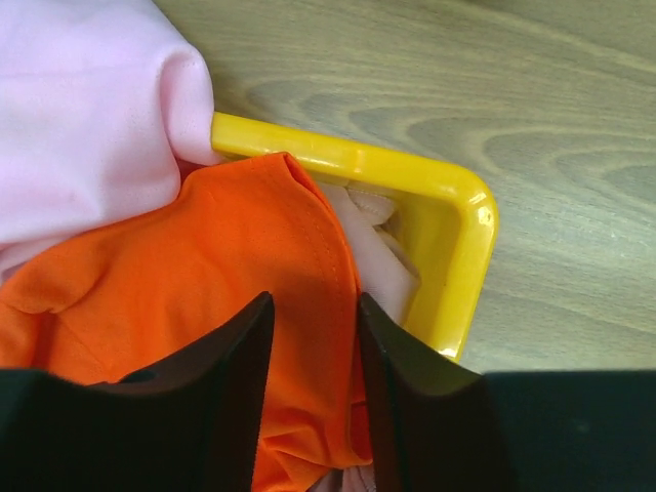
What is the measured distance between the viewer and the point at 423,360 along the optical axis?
0.277ft

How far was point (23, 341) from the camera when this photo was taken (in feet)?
0.518

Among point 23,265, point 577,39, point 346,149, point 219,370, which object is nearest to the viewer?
point 219,370

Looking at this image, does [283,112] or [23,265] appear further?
[283,112]

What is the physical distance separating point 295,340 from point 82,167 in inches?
3.72

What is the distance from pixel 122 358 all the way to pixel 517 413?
174 millimetres

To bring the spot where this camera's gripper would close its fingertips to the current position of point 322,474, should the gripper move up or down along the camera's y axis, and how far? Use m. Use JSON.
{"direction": "down", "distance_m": 0.069}

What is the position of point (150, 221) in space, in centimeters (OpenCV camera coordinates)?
(-7.0, -1.1, 15.6)

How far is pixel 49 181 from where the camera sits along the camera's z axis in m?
0.133

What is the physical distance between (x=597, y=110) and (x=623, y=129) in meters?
0.015

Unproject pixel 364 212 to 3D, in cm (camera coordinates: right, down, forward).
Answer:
(1.4, -1.5, 16.3)

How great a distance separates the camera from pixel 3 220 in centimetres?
13.6

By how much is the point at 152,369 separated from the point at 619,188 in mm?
203

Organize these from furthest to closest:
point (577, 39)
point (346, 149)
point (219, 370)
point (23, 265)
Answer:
point (577, 39), point (23, 265), point (346, 149), point (219, 370)

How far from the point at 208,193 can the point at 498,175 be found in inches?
5.05

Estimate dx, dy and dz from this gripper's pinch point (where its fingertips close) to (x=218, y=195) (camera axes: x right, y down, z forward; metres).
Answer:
(-0.035, -0.040, 0.000)

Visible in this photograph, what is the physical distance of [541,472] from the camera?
0.028 metres

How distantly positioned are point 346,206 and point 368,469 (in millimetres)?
95

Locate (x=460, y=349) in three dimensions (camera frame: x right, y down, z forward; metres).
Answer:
(0.043, 0.033, 0.133)

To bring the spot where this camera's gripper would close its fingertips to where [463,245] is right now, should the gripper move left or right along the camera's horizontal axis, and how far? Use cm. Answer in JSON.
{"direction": "right", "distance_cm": 4.9}

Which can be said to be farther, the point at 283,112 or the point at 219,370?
the point at 283,112

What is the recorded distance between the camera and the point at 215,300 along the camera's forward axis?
161 mm

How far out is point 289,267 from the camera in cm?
14.9

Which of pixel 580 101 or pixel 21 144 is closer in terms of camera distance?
pixel 21 144

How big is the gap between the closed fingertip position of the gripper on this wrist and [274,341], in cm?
2.4

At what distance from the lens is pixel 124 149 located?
125 mm

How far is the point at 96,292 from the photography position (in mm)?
166
